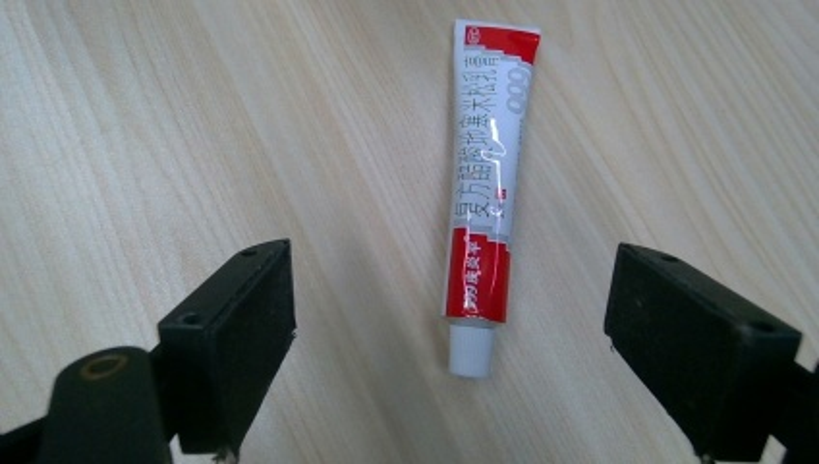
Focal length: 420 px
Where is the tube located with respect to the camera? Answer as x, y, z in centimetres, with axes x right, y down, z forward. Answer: (3.3, -7.0, 15.9)
